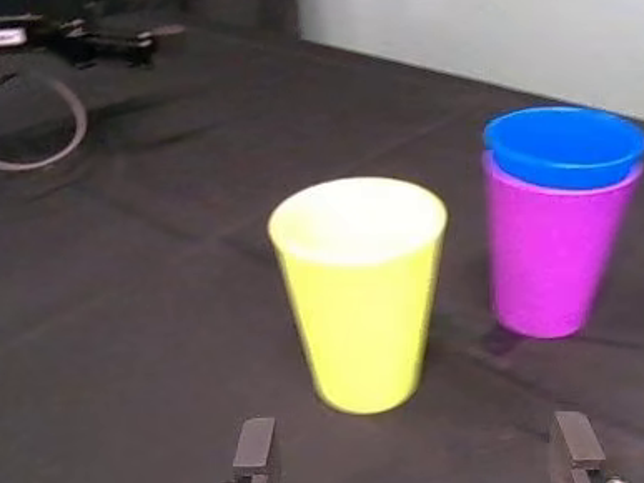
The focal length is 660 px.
Question: What does the yellow-green cup near (361, 292) measure lengthwise?
Answer: 0.10m

Question: Give your best guess for how wide the yellow-green cup near (361, 292) is.
Answer: 0.06m

Question: What is the depth value of the blue cup near (566, 149)?
Answer: 0.30m

Question: What's the 3D distance the purple cup near (553, 252) to the blue cup near (566, 149)?
Answer: 0.06m

